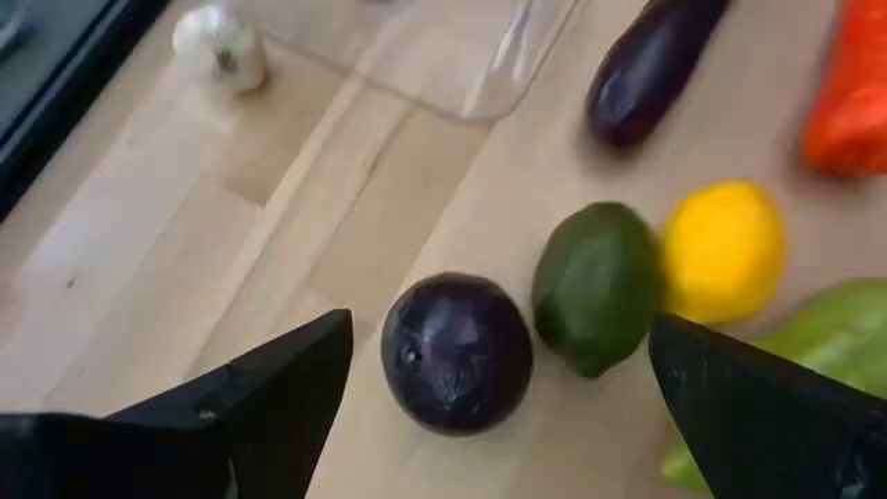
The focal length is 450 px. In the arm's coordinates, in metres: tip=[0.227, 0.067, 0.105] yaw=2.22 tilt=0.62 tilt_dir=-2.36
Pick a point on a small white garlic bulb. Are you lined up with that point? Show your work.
Small white garlic bulb: at (222, 45)
Where the gripper would land if lowered vertically: (490, 348)
Offset right in the picture: about -0.139 m
Offset up in the picture: about 0.162 m
Picture right, in the arm's axes = (cos(yaw), sin(yaw)) = (cos(2.22), sin(2.22)) = (-0.605, 0.797)
Picture up, in the arm's axes = (-sin(yaw), cos(yaw)) = (-0.797, -0.605)
Move = offset right * picture right + offset up * picture up = -0.139 * (-0.605, 0.797) + 0.162 * (-0.797, -0.605) = (-0.045, -0.209) m
Target = tip + move = (0.227, 0.067) + (-0.045, -0.209) = (0.182, -0.142) m
Length of the move = sqrt((-0.045)^2 + (-0.209)^2) = 0.214 m
Lined up (within 0.02 m)? 0.214 >= 0.02, so no
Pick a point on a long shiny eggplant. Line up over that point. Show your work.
Long shiny eggplant: at (649, 68)
Where the gripper would land if lowered vertically: (490, 348)
Offset right in the picture: about 0.079 m
Offset up in the picture: about 0.131 m
Picture right, in the arm's axes = (cos(yaw), sin(yaw)) = (cos(2.22), sin(2.22)) = (-0.605, 0.797)
Picture up, in the arm's axes = (-sin(yaw), cos(yaw)) = (-0.797, -0.605)
Move = offset right * picture right + offset up * picture up = 0.079 * (-0.605, 0.797) + 0.131 * (-0.797, -0.605) = (-0.152, -0.016) m
Target = tip + move = (0.227, 0.067) + (-0.152, -0.016) = (0.075, 0.051) m
Length of the move = sqrt((-0.152)^2 + (-0.016)^2) = 0.153 m
Already lined up (within 0.02 m)? 0.153 >= 0.02, so no
